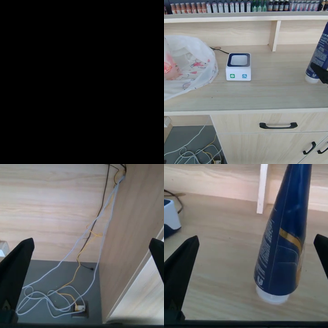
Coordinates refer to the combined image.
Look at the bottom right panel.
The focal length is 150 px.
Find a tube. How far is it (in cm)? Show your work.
Location: (281, 250)
Endpoints: (265, 229), (305, 235)
Span in the image = √((305 - 265)² + (235 - 229)²) = 40 px
Real span ≈ 3.6 cm
Distance from the camera = focal length · real span / span in the image = 150 · 3.6 / 40 = 13.5 cm
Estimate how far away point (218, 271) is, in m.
0.249
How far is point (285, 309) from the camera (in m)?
0.197
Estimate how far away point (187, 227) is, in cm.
36.8
